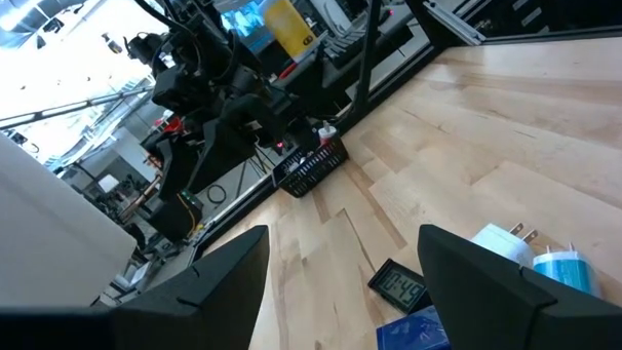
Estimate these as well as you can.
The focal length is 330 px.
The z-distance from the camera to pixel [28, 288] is 0.28 m.
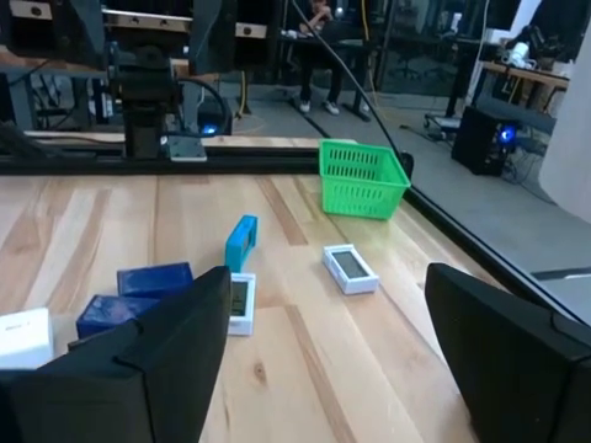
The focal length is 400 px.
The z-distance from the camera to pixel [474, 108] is 3.22 m.
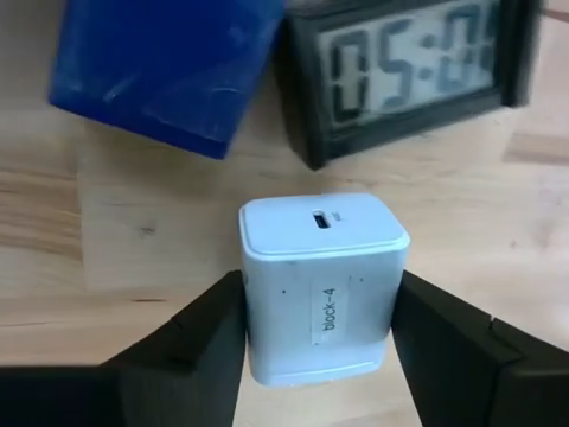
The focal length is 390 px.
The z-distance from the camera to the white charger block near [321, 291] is 0.08 m.
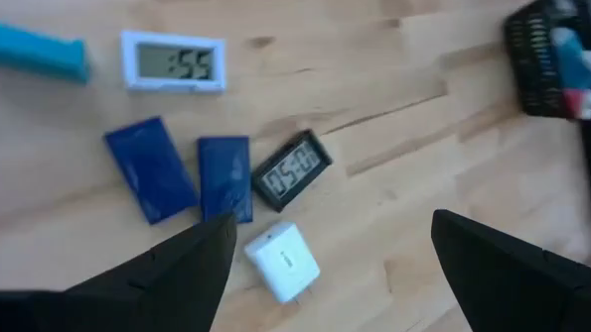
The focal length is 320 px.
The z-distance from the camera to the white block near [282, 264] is 0.22 m.
